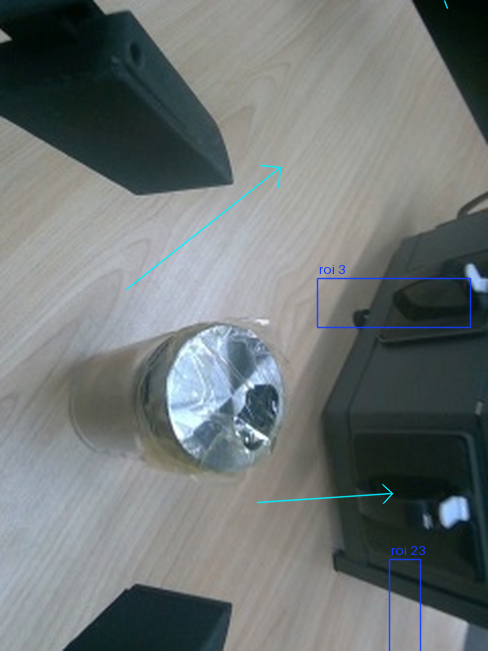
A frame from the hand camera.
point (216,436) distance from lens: 19.2 cm.
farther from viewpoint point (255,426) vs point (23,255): Point (23,255).
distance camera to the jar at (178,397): 18.0 cm.
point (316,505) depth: 36.8 cm.
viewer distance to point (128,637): 8.2 cm.
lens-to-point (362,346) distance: 41.3 cm.
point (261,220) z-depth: 39.1 cm.
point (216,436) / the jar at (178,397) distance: 2.7 cm.
